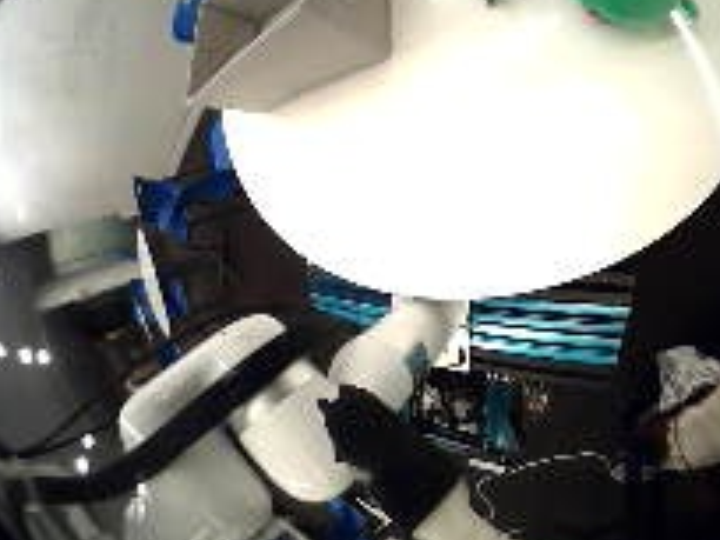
Compute the norm of the vector from the surface at <344, 192> to the striped blue screen at <545, 330>. Report lengths in inches.
15.0
Please tell me the depth of the round white table at <517, 167> as seen from the camera. Report lengths in inches.
9.7
What is the depth value of the striped blue screen at <545, 330>? Report lengths in inches.
13.1
